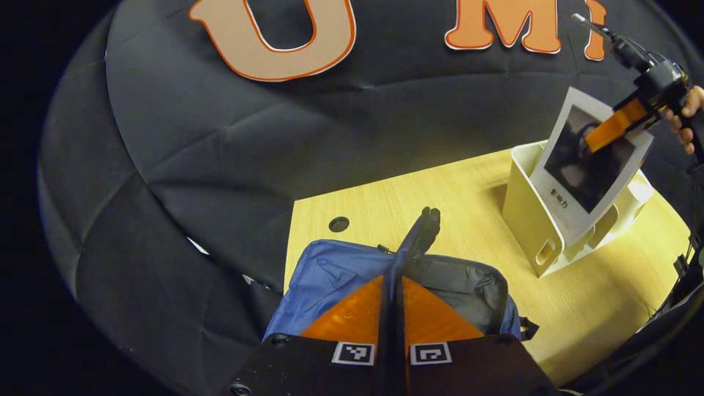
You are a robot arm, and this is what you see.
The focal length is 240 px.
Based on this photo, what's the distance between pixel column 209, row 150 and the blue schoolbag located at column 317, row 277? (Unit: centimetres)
Close to 41.8 centimetres.
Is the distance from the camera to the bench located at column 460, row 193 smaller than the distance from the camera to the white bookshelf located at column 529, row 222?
No.
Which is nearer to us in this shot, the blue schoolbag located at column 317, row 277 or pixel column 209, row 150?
the blue schoolbag located at column 317, row 277
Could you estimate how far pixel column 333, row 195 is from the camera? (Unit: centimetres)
It's roughly 73.3 centimetres from the lens.
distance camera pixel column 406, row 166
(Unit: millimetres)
676 millimetres.
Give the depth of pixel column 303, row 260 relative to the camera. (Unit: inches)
Approximately 16.5 inches.
